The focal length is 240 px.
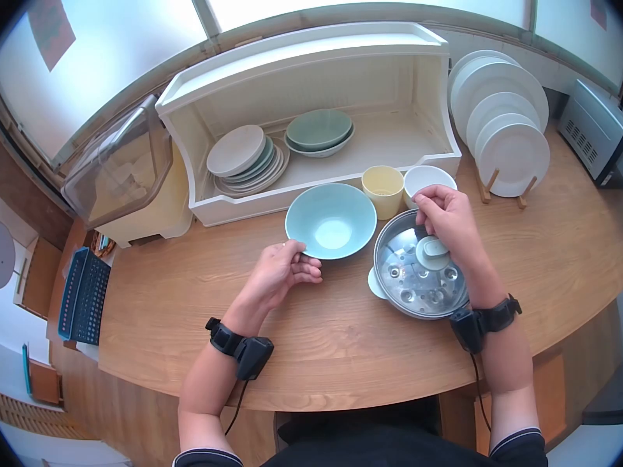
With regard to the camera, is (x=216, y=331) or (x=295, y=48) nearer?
(x=216, y=331)

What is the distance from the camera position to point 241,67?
1.128 feet

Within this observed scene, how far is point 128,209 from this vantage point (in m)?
0.399

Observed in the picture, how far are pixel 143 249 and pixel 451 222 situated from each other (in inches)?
26.84

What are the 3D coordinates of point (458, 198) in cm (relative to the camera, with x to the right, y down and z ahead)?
(19.4, -4.7, 27.4)

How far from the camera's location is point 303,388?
0.316 meters

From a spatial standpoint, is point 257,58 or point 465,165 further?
point 465,165

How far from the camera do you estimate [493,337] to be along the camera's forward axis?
0.229 m

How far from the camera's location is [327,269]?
42.3 cm

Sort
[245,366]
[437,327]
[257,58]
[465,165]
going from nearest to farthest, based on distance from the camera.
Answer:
[245,366]
[437,327]
[257,58]
[465,165]

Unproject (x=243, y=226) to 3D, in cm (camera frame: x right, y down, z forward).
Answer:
(-14.5, -1.5, 49.8)

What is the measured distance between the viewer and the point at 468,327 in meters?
0.244

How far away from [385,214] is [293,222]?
164 mm

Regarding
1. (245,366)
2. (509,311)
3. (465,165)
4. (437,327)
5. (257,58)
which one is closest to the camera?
(509,311)

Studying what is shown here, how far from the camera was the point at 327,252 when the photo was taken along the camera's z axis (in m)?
0.400

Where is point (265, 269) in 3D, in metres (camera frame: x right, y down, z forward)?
(-0.064, 0.049, 0.327)

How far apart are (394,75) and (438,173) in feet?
0.984

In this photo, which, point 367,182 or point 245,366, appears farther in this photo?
point 367,182

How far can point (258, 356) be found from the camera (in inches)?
11.12

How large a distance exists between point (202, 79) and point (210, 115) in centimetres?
16.3

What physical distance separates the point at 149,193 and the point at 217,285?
0.231 m

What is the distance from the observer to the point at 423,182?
39.3 cm

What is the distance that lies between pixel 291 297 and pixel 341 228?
0.480ft
